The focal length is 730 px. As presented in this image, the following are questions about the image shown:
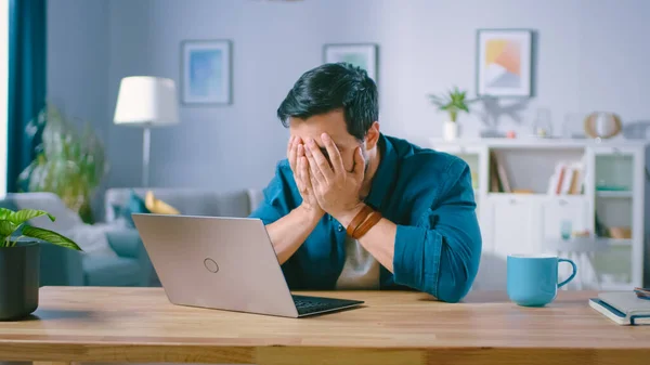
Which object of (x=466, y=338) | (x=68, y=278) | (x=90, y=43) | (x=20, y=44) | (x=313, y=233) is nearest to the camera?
(x=466, y=338)

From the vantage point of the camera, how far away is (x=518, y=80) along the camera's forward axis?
18.1ft

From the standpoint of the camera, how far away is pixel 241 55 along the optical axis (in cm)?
577

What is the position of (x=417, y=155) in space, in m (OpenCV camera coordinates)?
(0.21, -0.06, 1.65)

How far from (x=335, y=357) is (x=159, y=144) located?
5.08m

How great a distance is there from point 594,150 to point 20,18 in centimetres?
402

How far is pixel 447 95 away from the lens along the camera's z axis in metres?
5.59

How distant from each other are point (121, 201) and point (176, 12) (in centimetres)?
184

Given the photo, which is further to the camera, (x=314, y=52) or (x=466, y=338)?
(x=314, y=52)

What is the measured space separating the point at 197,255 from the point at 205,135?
184 inches

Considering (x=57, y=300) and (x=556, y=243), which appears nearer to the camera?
(x=57, y=300)

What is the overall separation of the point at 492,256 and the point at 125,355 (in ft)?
14.7

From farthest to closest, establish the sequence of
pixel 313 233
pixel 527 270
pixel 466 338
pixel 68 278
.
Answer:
pixel 68 278 > pixel 313 233 > pixel 527 270 > pixel 466 338

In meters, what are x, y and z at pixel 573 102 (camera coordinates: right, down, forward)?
(1.87, -0.60, 5.48)

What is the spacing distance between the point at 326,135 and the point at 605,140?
4.22 m

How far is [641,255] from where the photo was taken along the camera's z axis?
5.07 m

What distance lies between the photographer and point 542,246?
5.16 m

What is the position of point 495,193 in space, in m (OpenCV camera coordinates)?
(1.23, 0.08, 5.27)

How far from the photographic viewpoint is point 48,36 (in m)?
5.11

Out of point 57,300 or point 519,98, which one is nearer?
point 57,300

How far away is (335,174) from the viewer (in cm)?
150

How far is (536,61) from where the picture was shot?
5527 millimetres

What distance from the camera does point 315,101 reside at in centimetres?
147
